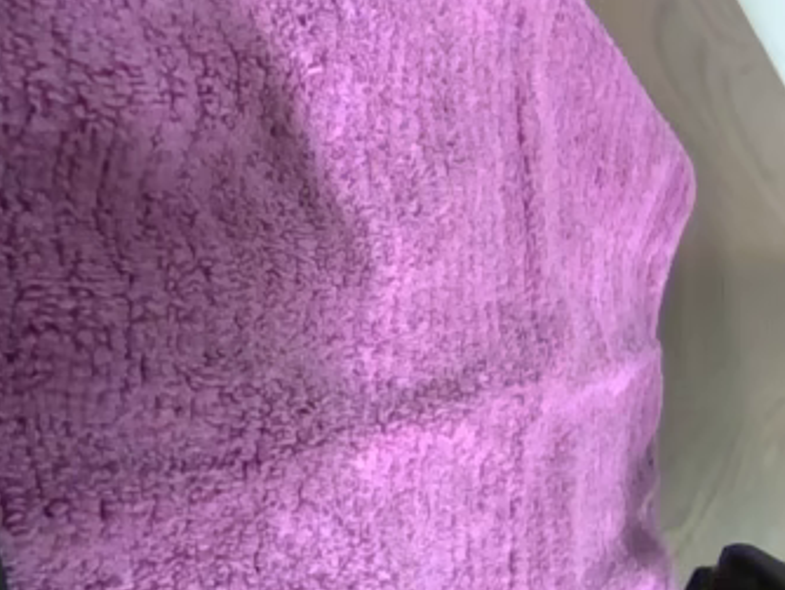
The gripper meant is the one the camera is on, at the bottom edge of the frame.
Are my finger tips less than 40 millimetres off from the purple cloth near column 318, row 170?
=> No.
